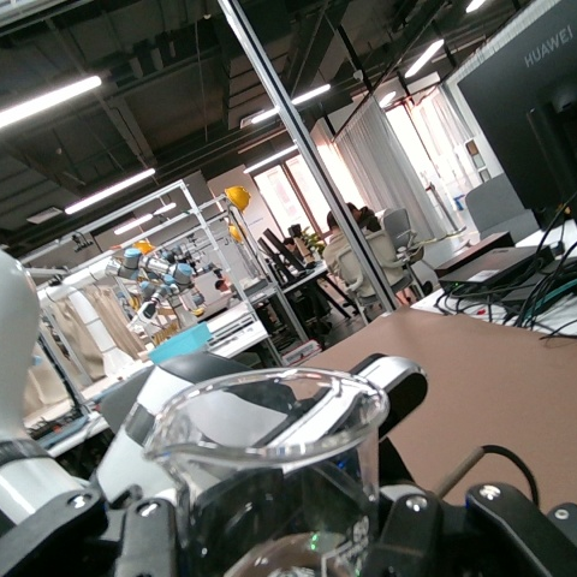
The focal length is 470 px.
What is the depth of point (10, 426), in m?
0.329
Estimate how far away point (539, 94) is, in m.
0.804
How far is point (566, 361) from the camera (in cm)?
63.2
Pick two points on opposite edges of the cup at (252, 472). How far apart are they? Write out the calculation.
Real size ≈ 4.9 cm
Endpoints: (168, 472), (378, 472)
Size in pixels = 378 - 168 = 210 px
